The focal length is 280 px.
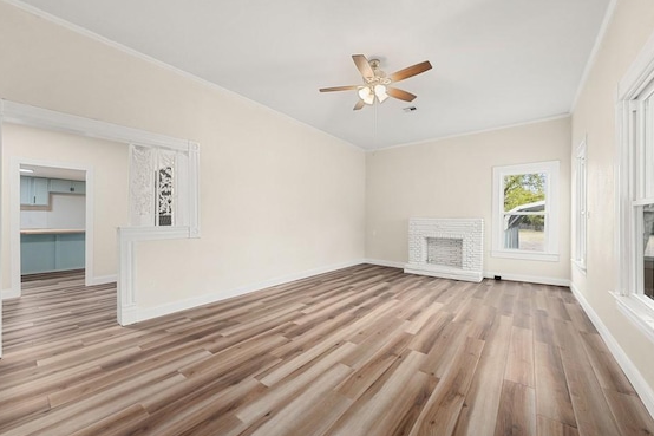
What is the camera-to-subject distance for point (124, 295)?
112 inches

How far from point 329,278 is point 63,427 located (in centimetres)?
401

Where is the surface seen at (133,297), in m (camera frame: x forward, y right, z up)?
(2.90, -2.11, -0.86)

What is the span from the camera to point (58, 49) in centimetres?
239

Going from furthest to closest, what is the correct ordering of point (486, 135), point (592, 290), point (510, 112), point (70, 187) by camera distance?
1. point (70, 187)
2. point (486, 135)
3. point (510, 112)
4. point (592, 290)

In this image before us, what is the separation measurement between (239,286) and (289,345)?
1812 mm

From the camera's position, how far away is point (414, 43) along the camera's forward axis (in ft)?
9.02

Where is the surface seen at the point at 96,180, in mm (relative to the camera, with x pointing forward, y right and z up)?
(4874, -4250, 690)

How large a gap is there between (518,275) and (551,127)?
2613mm

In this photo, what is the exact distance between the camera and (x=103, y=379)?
187 cm

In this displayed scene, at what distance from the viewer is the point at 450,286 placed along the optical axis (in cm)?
470

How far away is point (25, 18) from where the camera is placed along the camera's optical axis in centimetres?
222

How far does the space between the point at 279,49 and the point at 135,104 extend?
167cm

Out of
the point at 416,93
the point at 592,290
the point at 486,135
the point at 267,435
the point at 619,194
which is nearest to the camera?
the point at 267,435

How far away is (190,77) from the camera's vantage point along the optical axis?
3335 millimetres

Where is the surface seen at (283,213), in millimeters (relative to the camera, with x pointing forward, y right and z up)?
(4751, -766, 79)

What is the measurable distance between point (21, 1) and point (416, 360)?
171 inches

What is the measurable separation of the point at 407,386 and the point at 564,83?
4.12m

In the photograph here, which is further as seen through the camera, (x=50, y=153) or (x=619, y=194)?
(x=50, y=153)

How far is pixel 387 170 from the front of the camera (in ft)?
21.8

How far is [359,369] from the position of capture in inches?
81.9

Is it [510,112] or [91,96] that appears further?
[510,112]
